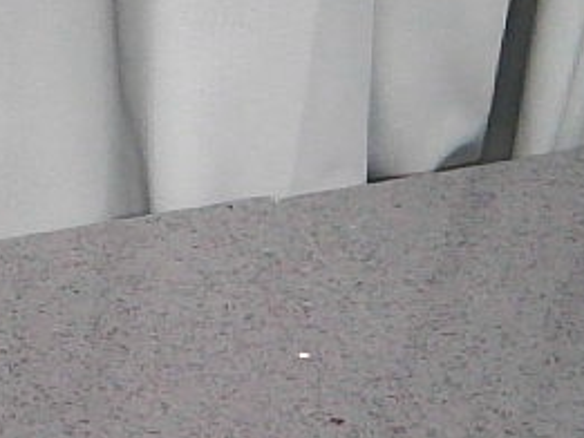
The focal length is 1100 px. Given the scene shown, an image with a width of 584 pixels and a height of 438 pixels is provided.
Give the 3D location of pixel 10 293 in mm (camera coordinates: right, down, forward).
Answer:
(-130, 34, 498)

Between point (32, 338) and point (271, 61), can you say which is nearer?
point (32, 338)

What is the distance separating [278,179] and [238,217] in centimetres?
3.4

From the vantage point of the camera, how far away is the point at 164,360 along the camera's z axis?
18.81 inches

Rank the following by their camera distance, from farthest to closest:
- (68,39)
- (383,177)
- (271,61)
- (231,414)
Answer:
1. (383,177)
2. (271,61)
3. (68,39)
4. (231,414)

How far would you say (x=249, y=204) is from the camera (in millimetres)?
591

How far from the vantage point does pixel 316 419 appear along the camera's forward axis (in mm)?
463

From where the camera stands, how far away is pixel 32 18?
0.478m

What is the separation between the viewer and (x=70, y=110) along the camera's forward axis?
1.702ft

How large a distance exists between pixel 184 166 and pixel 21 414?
0.589 ft

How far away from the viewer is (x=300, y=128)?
0.577m

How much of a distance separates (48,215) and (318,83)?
15.2 cm

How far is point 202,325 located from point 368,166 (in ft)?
0.693

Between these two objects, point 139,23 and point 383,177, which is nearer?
point 139,23

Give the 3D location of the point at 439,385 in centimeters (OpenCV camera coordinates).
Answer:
(6.4, 7.3, 49.2)

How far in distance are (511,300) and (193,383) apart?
17.2cm

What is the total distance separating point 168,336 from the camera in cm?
49.1

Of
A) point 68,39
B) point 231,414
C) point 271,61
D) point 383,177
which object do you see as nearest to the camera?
point 231,414

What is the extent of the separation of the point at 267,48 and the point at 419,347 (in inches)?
6.31

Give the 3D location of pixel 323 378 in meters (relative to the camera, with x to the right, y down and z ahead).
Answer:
(0.014, 0.070, 0.485)

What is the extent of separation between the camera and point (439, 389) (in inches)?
19.28

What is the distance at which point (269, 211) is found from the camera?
0.588 meters

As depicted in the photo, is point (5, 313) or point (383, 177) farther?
point (383, 177)
